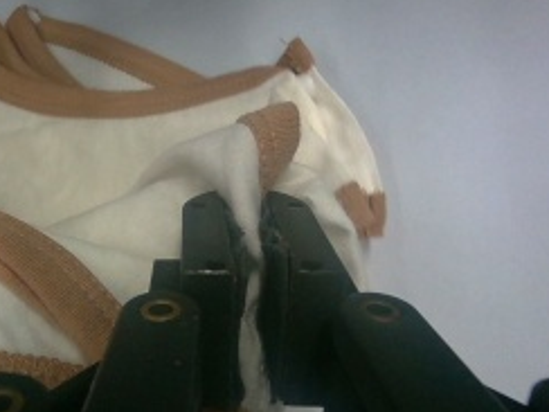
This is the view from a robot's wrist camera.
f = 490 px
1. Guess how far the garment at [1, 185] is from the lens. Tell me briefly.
The estimated depth of the garment at [1, 185] from the camera is 0.172 m.
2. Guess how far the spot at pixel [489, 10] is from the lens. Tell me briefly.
The estimated depth of the spot at pixel [489, 10] from the camera is 0.172 m.
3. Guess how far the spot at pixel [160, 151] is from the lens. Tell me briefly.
The estimated depth of the spot at pixel [160, 151] from the camera is 0.168 m.
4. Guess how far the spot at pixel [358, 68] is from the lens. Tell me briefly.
The estimated depth of the spot at pixel [358, 68] from the camera is 0.170 m.
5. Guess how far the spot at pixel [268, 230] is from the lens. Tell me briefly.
The estimated depth of the spot at pixel [268, 230] from the camera is 0.094 m.
